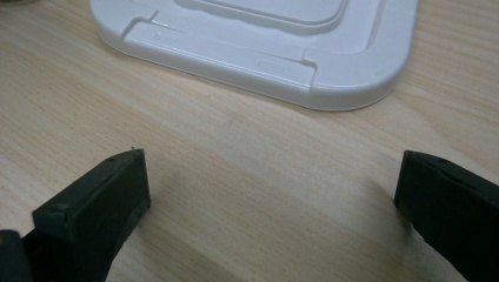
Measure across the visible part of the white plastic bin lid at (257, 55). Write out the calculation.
Actual span ≈ 13.3 cm
Opposite edges: (130, 55), (408, 55)
Span in the image = 408 - 130 = 278 px
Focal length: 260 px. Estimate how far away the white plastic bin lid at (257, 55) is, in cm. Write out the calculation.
Distance from the camera = focal length * actual span / span in the image = 260 * 13.3 / 278 = 12.4 cm
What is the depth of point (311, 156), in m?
0.105
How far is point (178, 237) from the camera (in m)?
0.091
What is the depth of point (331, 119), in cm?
11.4
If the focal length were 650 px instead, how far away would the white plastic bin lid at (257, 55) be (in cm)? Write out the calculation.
Distance from the camera = focal length * actual span / span in the image = 650 * 13.3 / 278 = 31.1 cm
